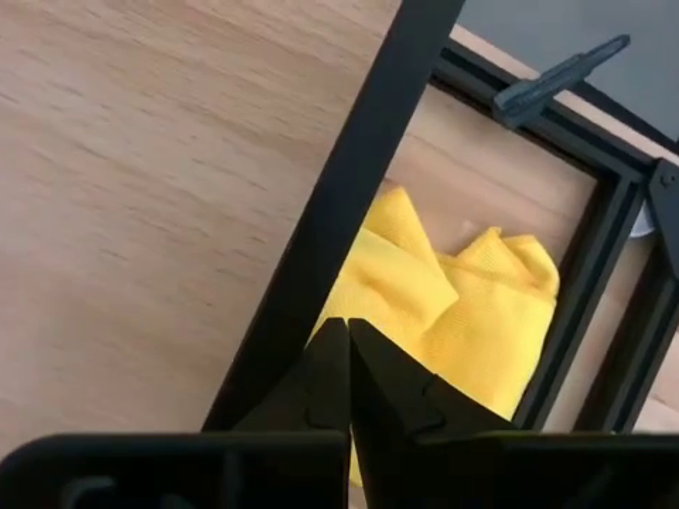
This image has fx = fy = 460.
### How far away from the viewer does the yellow cloth at (468,325) sit?
25.9 centimetres.

### Checking: how far is point (201,57) from my camera right now?
25.9 centimetres.

### Find the depth of point (668,180).
28.7 centimetres.

